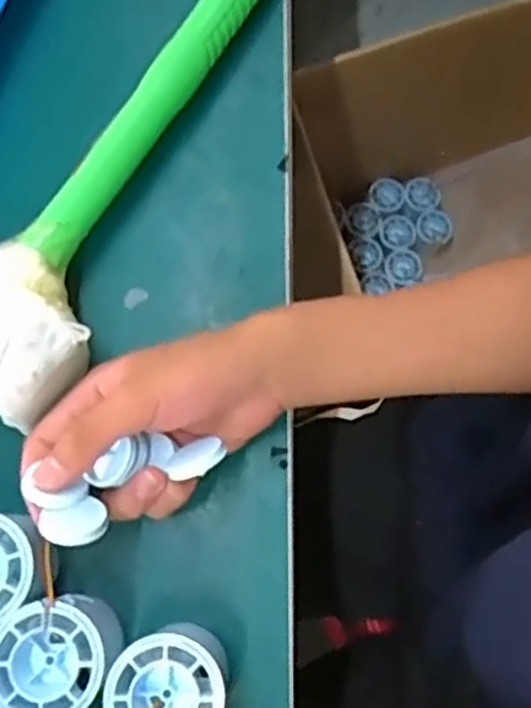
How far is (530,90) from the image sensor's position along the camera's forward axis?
1030 mm

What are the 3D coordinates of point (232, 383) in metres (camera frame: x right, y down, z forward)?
(-0.016, 0.014, 0.375)

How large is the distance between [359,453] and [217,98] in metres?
0.299

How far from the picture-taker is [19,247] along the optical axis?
0.410 m

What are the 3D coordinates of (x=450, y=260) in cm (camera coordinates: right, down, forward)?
(29.4, -14.8, 117.8)

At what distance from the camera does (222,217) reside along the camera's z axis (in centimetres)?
45.9

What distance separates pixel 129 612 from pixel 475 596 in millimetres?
186

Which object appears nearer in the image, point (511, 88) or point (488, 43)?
point (488, 43)

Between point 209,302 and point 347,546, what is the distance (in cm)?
26.8

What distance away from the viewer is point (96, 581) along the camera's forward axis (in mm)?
415

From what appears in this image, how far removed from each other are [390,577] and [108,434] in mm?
328

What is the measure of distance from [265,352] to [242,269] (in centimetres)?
8.5

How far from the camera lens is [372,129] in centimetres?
100.1

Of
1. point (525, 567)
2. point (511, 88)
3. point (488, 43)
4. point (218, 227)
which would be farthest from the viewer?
point (511, 88)

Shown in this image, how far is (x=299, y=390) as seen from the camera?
0.402 metres

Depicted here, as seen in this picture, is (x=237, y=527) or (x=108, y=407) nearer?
(x=108, y=407)

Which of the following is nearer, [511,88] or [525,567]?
[525,567]

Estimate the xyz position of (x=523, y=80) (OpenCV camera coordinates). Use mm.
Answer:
(351, -372, 1002)

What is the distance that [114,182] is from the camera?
433 mm

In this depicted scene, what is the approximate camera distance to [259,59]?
48.5 centimetres

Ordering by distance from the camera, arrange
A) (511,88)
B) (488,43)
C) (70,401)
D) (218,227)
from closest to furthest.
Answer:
(70,401) < (218,227) < (488,43) < (511,88)

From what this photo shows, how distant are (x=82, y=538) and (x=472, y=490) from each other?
25.7 cm

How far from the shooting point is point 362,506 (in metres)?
0.612
